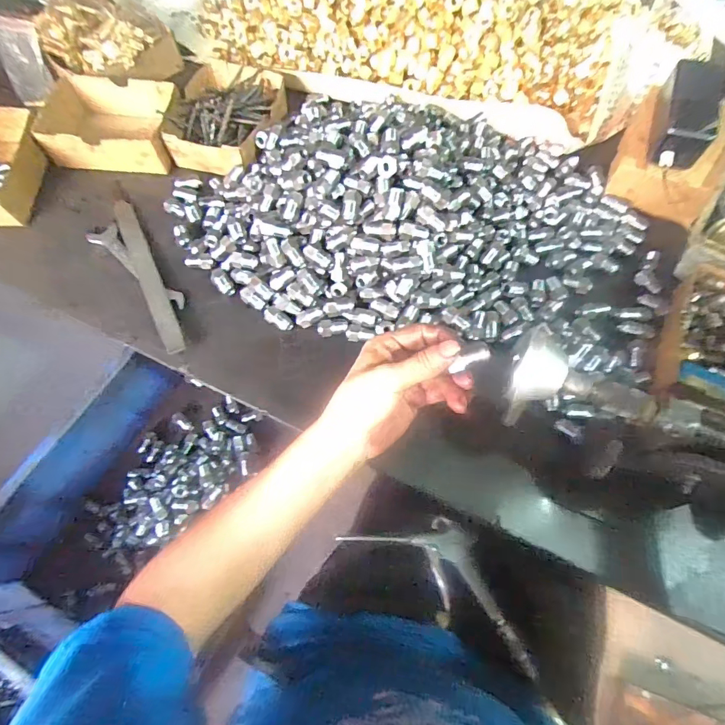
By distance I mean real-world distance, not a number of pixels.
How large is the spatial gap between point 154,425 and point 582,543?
61.7 centimetres

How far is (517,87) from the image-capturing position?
0.639 metres

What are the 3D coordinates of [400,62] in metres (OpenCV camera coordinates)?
(0.058, -0.464, 0.657)

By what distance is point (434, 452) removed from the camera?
1.525 feet

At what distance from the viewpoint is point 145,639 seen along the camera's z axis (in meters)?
0.275

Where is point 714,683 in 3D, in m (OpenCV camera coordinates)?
(0.716, 0.652, 0.863)

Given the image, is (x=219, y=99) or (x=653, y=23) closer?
(x=219, y=99)

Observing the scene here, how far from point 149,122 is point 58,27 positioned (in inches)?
6.75

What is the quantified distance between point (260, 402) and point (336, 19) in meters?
0.609

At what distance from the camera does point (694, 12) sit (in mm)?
752

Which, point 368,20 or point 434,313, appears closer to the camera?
point 434,313

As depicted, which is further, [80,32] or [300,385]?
[80,32]

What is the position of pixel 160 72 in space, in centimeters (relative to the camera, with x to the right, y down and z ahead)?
(-31.9, -45.9, 67.1)

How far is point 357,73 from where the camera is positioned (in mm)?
673

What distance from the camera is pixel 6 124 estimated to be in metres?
0.616

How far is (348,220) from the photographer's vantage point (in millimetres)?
467

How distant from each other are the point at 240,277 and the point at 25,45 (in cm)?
43.8

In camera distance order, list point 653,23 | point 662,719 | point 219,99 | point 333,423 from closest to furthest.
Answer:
point 333,423 < point 219,99 < point 653,23 < point 662,719

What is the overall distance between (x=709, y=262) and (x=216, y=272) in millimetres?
575

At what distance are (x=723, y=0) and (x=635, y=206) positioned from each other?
0.526 metres

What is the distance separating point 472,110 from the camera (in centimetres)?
62.4

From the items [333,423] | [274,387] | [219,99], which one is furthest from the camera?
[219,99]

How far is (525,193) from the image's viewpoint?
57.3 cm
